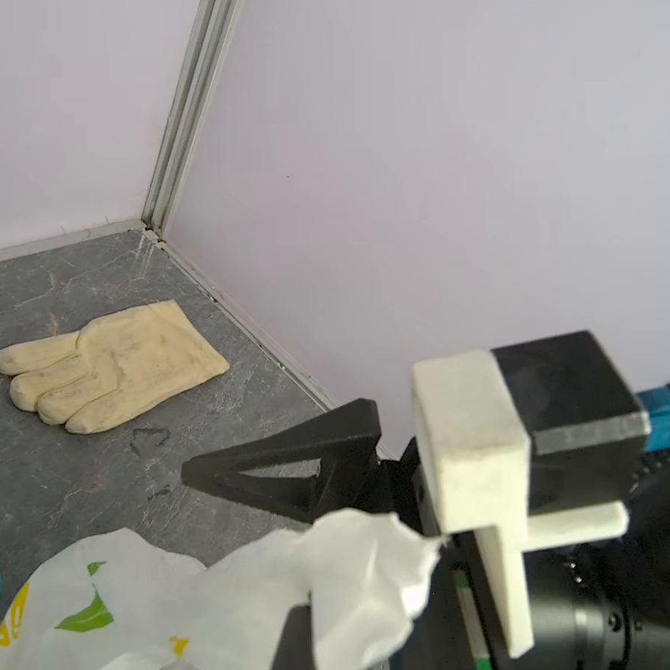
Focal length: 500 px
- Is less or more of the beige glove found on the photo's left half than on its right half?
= more
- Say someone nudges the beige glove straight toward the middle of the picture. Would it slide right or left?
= right
